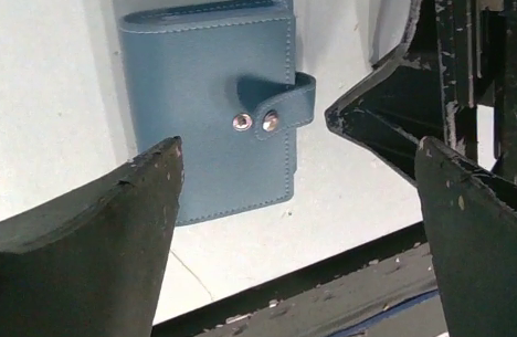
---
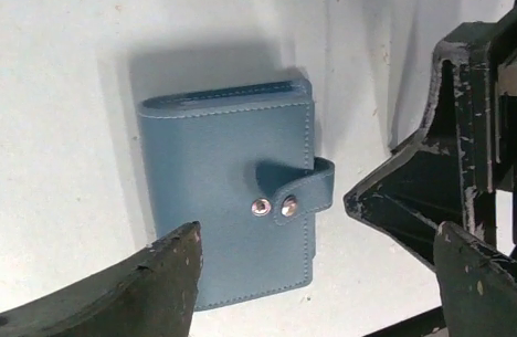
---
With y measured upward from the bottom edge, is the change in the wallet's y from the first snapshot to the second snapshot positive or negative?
negative
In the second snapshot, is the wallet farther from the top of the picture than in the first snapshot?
yes
